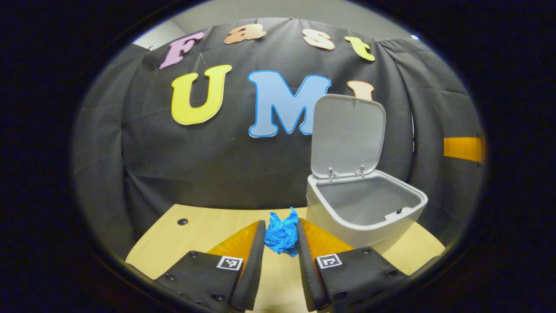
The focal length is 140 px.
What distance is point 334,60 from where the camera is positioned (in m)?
0.56

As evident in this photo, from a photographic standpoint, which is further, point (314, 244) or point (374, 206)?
point (374, 206)

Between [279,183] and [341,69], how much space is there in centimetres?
79.5

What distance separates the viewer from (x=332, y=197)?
0.34 metres

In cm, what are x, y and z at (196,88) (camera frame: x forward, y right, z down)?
(51.7, -40.4, -40.5)

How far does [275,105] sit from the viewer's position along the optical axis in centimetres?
57.4

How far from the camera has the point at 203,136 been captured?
1.857 feet

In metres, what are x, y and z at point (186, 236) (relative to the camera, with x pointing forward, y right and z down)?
(0.395, -0.374, 0.354)

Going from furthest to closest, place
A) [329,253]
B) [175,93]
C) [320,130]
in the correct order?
1. [175,93]
2. [320,130]
3. [329,253]

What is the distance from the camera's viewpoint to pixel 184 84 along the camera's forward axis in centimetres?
49.8

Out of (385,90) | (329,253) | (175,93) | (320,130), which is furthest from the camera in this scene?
(385,90)

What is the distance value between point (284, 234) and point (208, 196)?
2.081ft

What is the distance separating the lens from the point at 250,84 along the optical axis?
54.8 cm

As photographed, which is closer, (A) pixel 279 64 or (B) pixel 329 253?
(B) pixel 329 253

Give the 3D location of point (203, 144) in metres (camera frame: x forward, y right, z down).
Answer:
(0.573, -0.345, -0.079)

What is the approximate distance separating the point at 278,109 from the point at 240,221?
0.59 metres

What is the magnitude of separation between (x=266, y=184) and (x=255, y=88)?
0.51 m

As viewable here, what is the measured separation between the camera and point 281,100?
57.2 centimetres

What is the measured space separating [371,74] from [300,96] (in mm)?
584

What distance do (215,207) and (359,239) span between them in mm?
686

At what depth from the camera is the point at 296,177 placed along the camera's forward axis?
0.65 m

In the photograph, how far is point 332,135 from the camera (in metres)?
0.31
